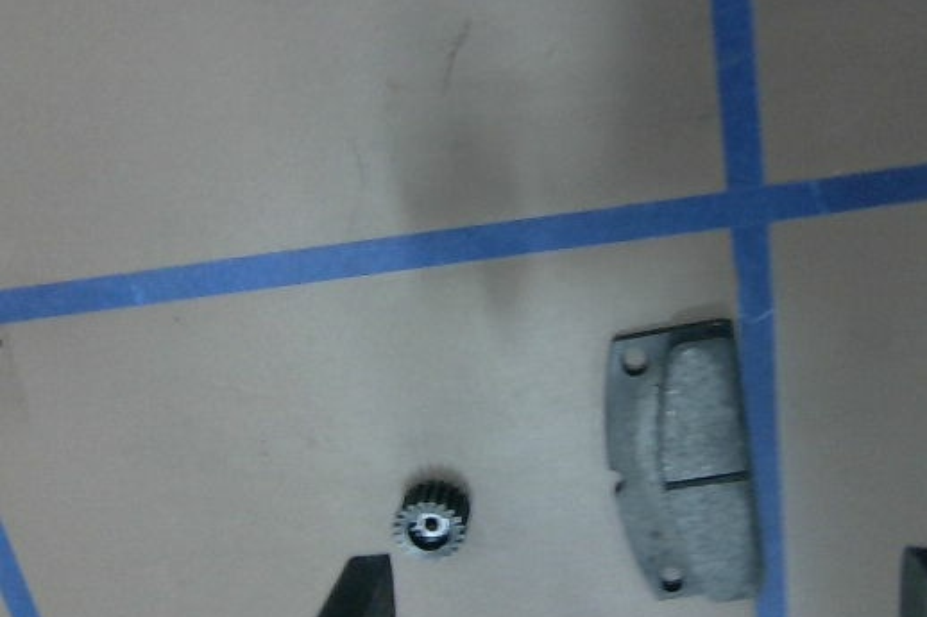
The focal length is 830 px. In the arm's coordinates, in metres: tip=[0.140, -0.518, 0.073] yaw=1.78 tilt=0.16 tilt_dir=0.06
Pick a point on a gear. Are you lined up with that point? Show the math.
Gear: pixel (432, 519)
Where the gripper would land: (628, 398)
Gap right in the image ≈ -0.059 m
Gap up in the image ≈ -0.039 m
Image right, in the arm's axes = (cos(yaw), sin(yaw)) = (cos(1.78), sin(1.78)) = (-0.208, 0.978)
Image up, in the arm's axes = (-sin(yaw), cos(yaw)) = (-0.978, -0.208)
Move = gap right · image right + gap up · image up = -0.059 · (-0.208, 0.978) + (-0.039) · (-0.978, -0.208) = (0.050, -0.050) m
New position = tip + move = (0.140, -0.518) + (0.050, -0.050) = (0.190, -0.568) m
Distance to move = √(0.050² + (-0.050)²) = 0.071 m
Lined up (within 0.02 m)? 0.071 ≥ 0.02, so no
